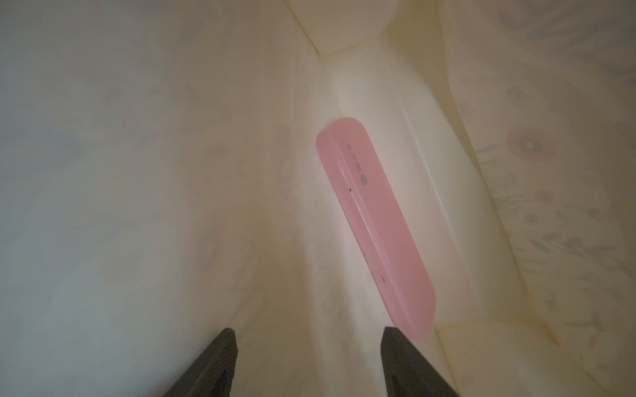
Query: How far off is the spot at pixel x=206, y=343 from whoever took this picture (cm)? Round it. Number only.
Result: 9
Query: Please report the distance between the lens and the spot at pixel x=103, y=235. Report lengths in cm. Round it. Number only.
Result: 7
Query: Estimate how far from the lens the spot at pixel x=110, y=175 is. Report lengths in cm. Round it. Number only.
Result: 7
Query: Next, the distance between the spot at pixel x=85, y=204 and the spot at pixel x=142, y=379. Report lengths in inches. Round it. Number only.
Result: 2
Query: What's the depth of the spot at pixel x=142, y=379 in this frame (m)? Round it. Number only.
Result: 0.07
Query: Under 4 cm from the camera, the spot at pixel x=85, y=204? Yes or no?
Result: no
